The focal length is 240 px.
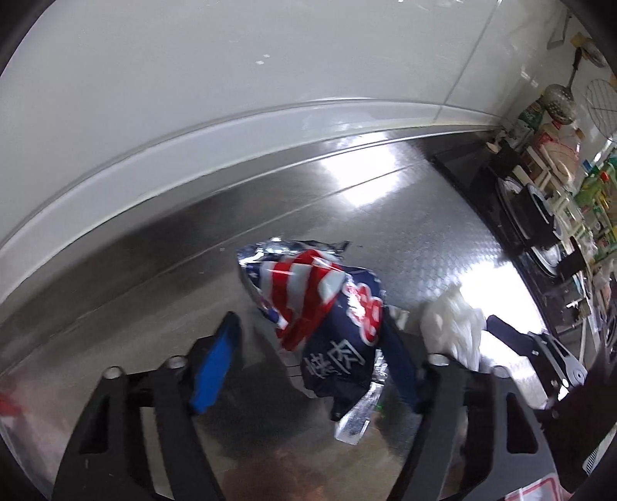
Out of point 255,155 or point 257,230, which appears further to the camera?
point 257,230

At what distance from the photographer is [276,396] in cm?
11.8

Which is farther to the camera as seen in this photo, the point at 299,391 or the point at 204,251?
the point at 204,251

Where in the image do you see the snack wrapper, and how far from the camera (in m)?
(328,308), 0.085 m

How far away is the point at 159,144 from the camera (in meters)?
0.096

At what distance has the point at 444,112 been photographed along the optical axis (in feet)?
0.763

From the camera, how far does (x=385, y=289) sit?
0.167m

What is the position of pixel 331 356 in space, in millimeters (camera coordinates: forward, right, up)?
(89, 10, -42)

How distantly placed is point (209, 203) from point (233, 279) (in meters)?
0.052

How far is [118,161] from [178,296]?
9.0cm

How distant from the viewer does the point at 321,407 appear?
11.9cm

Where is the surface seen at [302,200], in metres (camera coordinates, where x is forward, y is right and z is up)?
(0.187, -0.004, 0.042)

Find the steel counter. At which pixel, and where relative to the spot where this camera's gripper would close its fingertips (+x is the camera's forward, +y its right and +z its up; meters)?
(154, 278), offset (0.005, -0.102, 0.018)

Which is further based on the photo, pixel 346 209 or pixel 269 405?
pixel 346 209

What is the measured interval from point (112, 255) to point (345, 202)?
186mm

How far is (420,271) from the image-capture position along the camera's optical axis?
0.182 m

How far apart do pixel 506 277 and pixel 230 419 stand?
30.5cm

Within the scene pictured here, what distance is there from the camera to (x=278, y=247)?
97 mm

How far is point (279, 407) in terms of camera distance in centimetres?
11.5
